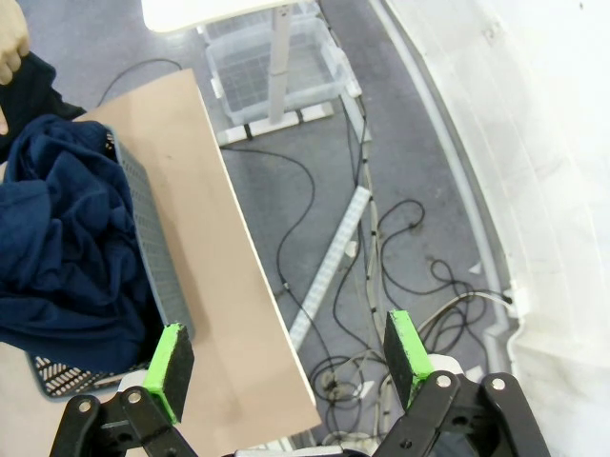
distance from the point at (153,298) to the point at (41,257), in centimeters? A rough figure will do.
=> 14 centimeters
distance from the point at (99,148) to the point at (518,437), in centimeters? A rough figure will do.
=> 44 centimeters
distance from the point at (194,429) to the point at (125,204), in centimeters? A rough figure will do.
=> 34 centimeters
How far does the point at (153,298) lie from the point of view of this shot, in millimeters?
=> 365 millimeters
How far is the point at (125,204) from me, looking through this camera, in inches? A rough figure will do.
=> 13 inches
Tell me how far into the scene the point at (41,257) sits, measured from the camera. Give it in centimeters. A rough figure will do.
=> 26 centimeters
